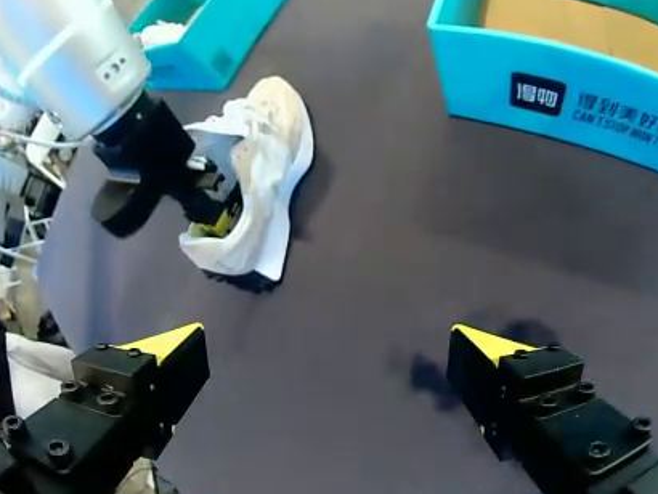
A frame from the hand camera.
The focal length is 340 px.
Let me know how far beyond pixel (591, 327) pixel (368, 459) sits along the viewing direction. In m, please. Digits only.
0.058
Estimate the camera's range to pixel (467, 217). In m, please. Digits only.
0.334
From the camera's point of view, which is nearer: pixel (246, 302) or pixel (416, 313)?
pixel (416, 313)
Which has the larger depth value, pixel (532, 116) or pixel (358, 100)?
pixel (358, 100)
Q: distance between pixel (467, 217) and pixel (358, 100) in m? Digits only.
0.220
